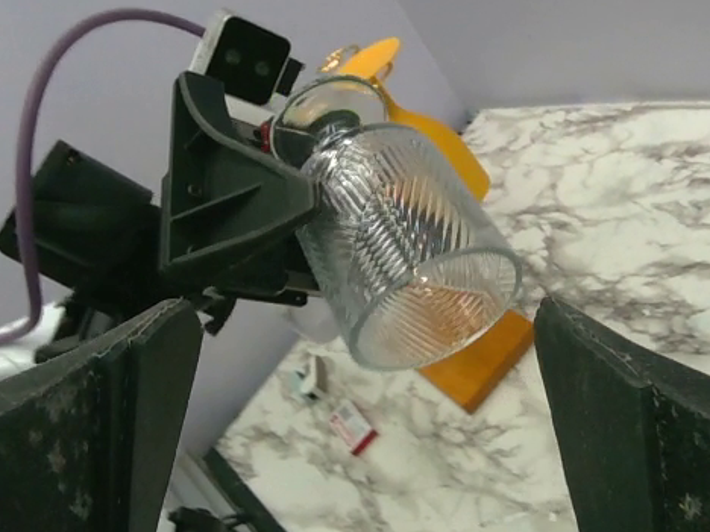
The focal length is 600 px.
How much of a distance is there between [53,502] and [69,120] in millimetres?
741

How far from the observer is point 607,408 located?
0.318ft

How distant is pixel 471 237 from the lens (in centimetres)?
18.6

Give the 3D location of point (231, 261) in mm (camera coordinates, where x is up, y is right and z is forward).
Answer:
(2, -48, 237)

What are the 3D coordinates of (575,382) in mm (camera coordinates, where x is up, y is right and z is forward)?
(-23, 43, 115)

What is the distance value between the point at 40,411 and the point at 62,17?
759 millimetres

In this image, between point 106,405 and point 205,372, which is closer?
point 106,405

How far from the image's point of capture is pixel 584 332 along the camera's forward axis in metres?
0.111

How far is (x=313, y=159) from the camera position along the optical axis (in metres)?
0.227

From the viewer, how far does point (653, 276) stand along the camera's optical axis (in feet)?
2.007

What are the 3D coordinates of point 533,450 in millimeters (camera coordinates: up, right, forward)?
(-178, 172, 573)

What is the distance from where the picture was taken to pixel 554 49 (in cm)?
82.5

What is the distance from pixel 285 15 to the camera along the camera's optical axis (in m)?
0.858

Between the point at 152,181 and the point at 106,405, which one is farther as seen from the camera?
the point at 152,181

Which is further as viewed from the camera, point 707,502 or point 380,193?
point 380,193

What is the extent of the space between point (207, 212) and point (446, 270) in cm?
11.2

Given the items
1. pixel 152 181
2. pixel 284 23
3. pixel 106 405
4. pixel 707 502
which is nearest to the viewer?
pixel 707 502

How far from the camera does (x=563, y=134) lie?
851 millimetres

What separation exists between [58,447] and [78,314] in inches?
12.90

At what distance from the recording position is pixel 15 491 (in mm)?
80

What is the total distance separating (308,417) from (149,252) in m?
0.496

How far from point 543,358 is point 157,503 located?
0.295 ft

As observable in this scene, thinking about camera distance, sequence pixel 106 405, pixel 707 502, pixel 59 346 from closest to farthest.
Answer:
pixel 707 502 < pixel 106 405 < pixel 59 346
